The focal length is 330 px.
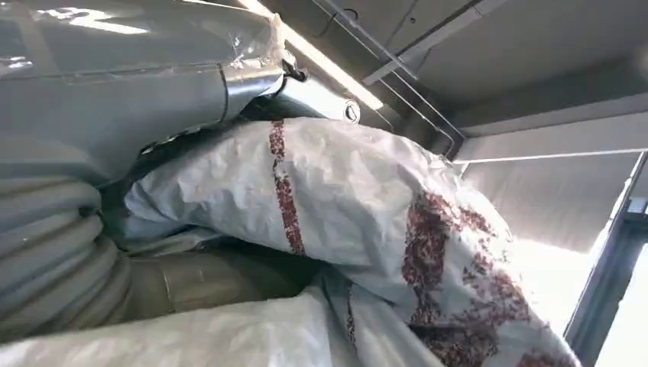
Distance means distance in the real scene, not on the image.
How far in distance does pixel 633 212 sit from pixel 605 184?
0.220m

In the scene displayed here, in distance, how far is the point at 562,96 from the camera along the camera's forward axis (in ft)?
8.002

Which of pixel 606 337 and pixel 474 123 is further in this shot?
pixel 474 123

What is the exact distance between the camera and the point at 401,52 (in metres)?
2.679

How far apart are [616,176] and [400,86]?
191.4cm

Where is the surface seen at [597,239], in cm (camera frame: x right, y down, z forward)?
(167.1, 34.3, 200.5)

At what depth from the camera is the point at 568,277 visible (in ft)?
6.725

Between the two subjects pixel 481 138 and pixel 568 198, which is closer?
pixel 568 198

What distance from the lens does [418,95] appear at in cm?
335.2

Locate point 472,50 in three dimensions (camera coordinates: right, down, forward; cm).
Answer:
(113.8, -106.5, 257.0)

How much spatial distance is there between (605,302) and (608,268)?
206mm

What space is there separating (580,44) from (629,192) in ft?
3.374

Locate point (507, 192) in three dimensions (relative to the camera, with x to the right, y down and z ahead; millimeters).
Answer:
(1474, 64, 2691)

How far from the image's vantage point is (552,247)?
2.200 meters

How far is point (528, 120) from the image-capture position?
8.717 ft

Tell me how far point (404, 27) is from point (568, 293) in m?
2.148

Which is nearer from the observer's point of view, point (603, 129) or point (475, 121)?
point (603, 129)

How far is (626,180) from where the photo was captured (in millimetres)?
2041

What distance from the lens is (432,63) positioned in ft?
9.448

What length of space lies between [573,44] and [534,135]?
0.717m

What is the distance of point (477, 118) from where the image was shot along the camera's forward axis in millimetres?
3080
